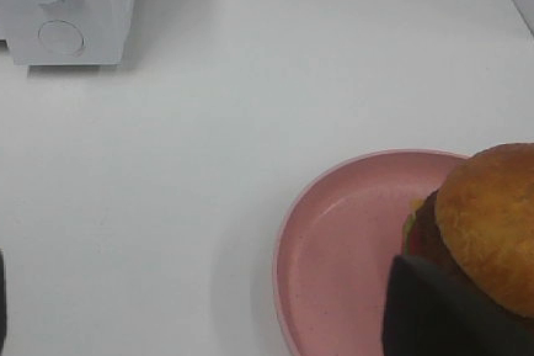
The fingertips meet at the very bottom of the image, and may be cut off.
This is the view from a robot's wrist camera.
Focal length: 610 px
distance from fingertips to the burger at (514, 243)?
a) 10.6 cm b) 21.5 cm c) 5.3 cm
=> b
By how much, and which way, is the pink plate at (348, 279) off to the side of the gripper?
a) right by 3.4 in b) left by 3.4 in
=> a
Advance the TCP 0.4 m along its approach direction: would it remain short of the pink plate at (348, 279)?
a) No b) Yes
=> a
